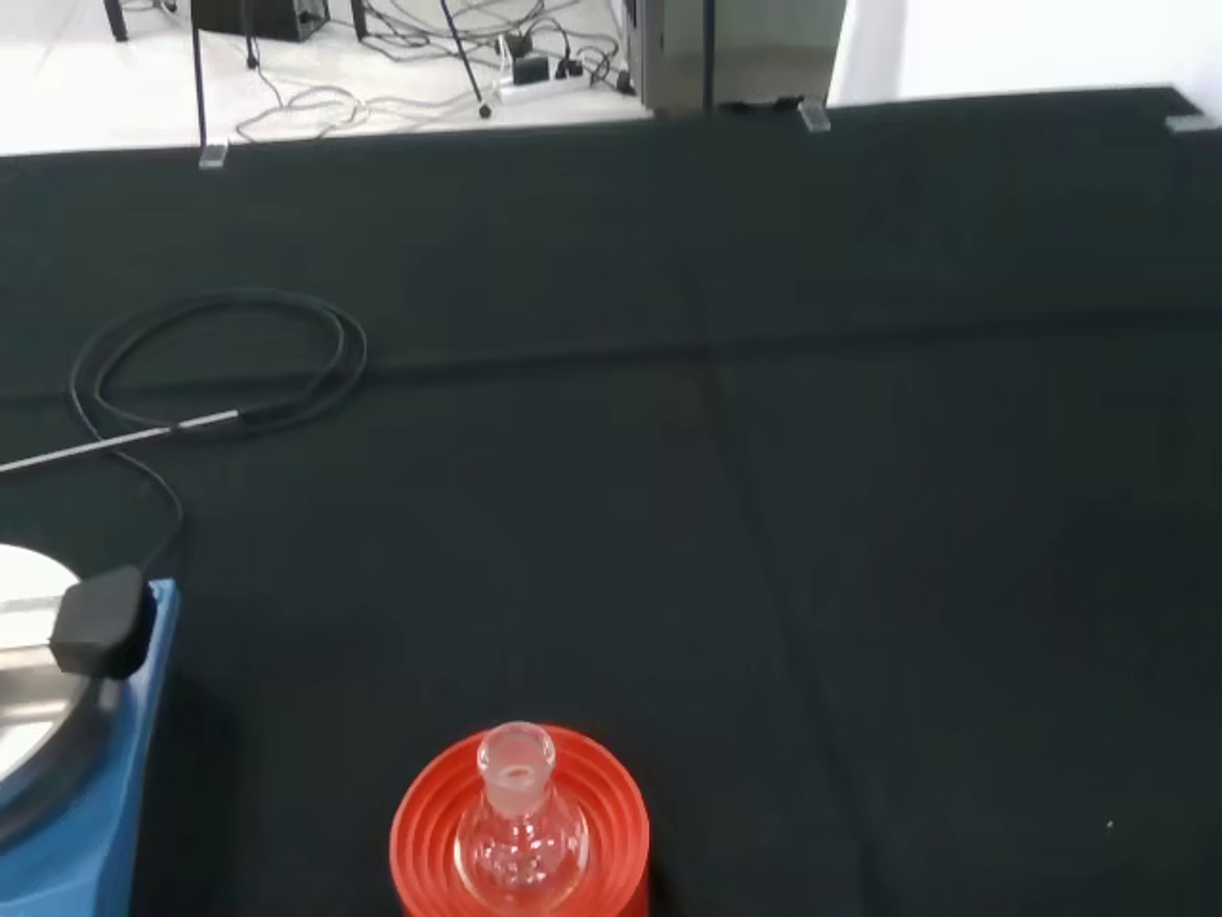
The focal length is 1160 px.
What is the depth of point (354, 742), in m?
0.517
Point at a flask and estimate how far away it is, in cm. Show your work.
Location: (518, 831)
Endpoints: (472, 808), (585, 835)
Apparent size = sqrt((585 - 472)^2 + (835 - 808)^2) = 116 px
Physical size ≈ 4.3 cm
Distance = focal length * physical size / apparent size = 1160 * 4.3 / 116 = 43.0 cm
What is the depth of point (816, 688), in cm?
53.8
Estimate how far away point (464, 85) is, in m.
2.760
